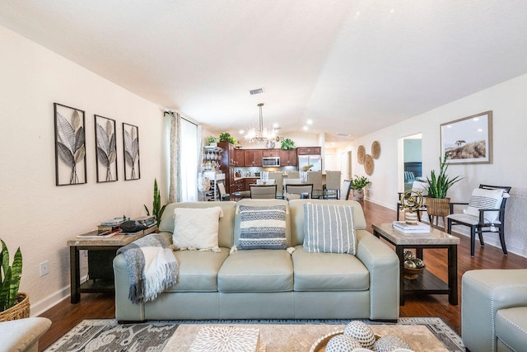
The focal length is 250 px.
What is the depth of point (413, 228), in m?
2.209
